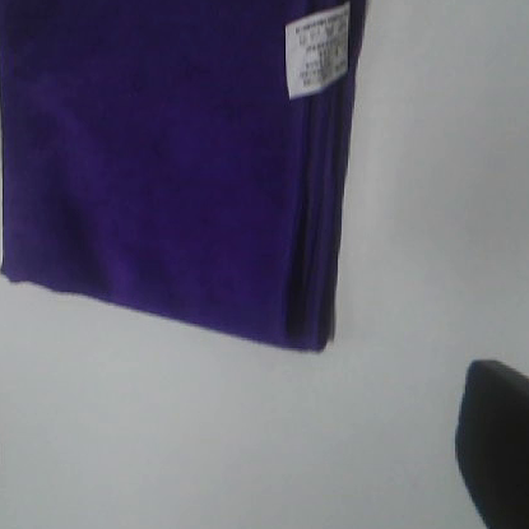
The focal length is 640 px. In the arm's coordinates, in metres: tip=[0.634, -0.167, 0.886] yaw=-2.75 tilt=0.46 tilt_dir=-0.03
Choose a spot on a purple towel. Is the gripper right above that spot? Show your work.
Purple towel: at (173, 188)
Going straight down, the gripper lands at: (360, 272)
Gap right in the picture ≈ -0.079 m
Gap up in the picture ≈ 0.029 m
Picture right, in the arm's axes = (cos(yaw), sin(yaw)) = (cos(-2.75), sin(-2.75)) = (-0.924, -0.382)
Picture up, in the arm's axes = (-sin(yaw), cos(yaw)) = (0.382, -0.924)
Move = gap right × picture right + gap up × picture up = -0.079 × (-0.924, -0.382) + 0.029 × (0.382, -0.924) = (0.084, 0.003) m
Goal = tip + move = (0.634, -0.167) + (0.084, 0.003) = (0.718, -0.164) m
Length of the move = √(0.084² + 0.003²) = 0.084 m
Lined up (within 0.02 m)? 0.084 ≥ 0.02, so no
